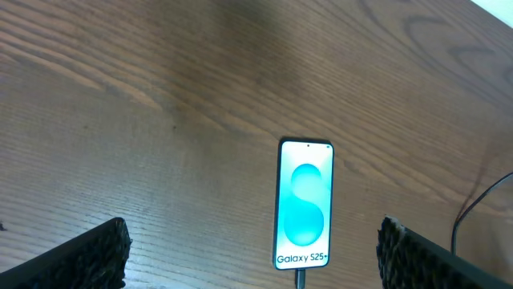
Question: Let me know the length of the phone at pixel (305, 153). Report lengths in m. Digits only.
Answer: 0.159

